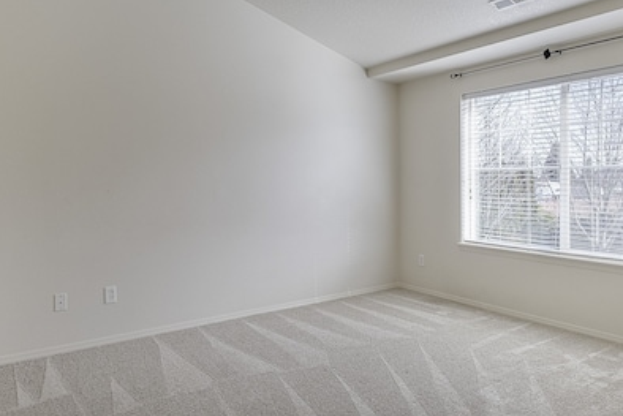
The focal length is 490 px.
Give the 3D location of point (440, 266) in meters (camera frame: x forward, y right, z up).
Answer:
(4.84, 1.27, -0.57)

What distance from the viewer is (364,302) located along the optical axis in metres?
4.64

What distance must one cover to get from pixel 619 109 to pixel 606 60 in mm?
368

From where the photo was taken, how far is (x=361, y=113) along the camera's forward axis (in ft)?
16.1

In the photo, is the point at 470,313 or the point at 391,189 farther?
the point at 391,189

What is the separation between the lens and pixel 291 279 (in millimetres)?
4513

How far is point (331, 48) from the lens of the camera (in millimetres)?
4595

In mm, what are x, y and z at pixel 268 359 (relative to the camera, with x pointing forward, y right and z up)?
(3262, -281, -987)

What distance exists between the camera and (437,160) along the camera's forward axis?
4803mm

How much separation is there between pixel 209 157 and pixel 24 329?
1.76 metres

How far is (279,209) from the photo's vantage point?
14.4 ft

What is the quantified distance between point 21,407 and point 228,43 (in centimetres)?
289

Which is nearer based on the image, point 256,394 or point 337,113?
point 256,394

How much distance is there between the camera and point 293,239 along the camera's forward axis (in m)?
4.50

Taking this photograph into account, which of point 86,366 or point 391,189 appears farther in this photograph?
point 391,189

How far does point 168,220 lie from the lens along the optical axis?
12.6 feet

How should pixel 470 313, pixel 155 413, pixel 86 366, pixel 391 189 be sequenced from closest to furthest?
pixel 155 413 → pixel 86 366 → pixel 470 313 → pixel 391 189

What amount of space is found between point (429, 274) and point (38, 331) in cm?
342

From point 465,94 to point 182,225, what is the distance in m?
2.78

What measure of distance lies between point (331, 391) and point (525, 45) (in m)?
2.90

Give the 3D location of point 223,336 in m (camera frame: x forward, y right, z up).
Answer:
(3.74, -0.65, -0.95)

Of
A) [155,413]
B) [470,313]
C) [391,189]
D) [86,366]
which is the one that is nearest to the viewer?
[155,413]

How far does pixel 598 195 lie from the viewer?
361cm
